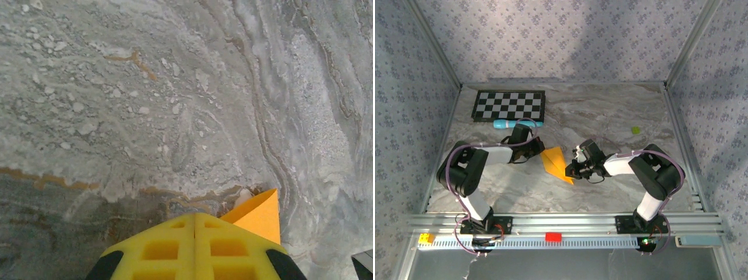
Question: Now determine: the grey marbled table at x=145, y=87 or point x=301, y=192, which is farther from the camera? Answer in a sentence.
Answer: Comparing point x=301, y=192 and the grey marbled table at x=145, y=87, the more distant object is point x=301, y=192.

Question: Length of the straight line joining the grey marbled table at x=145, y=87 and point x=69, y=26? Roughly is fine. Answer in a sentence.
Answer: Taking depth into account, the grey marbled table at x=145, y=87 and point x=69, y=26 are 3cm apart.

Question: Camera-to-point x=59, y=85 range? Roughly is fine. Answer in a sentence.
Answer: In camera coordinates, point x=59, y=85 has a depth of 7cm.

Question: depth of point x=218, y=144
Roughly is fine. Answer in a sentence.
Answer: The distance from the camera to point x=218, y=144 comes out to 12cm.

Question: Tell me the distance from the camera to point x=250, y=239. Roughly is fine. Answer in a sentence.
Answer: The distance from the camera to point x=250, y=239 comes out to 7cm.

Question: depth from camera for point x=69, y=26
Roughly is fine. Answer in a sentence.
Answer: The camera sees point x=69, y=26 at a depth of 7cm.

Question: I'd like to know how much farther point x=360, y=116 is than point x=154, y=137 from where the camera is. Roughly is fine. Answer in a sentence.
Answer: The distance from the camera to point x=360, y=116 minus the distance to point x=154, y=137 comes out to 16cm.

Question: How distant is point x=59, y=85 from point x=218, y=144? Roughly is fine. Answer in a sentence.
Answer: distance from point x=218, y=144 to point x=59, y=85 is roughly 8cm

